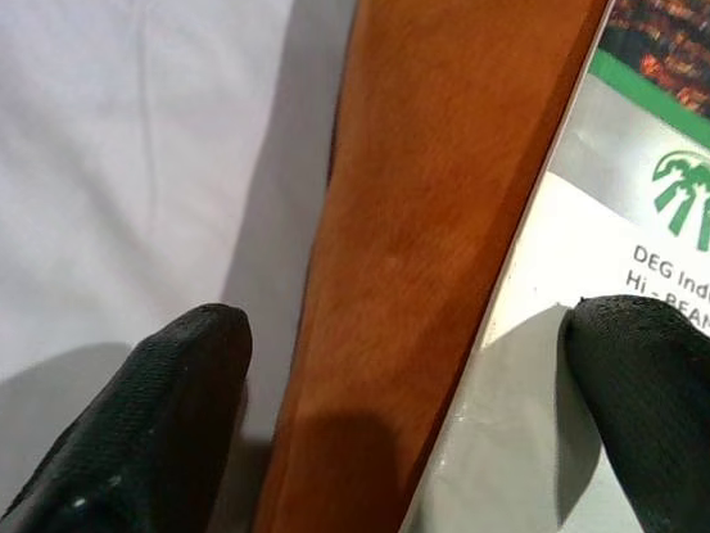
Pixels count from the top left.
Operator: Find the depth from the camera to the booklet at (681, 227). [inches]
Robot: 4.6 in
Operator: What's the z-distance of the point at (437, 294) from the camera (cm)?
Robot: 10.6 cm
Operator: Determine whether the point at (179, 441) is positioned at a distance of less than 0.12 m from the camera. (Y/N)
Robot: Y
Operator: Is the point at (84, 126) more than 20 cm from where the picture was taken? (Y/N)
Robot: N
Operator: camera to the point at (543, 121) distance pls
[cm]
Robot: 12.1 cm
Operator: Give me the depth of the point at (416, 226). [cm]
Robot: 11.5 cm
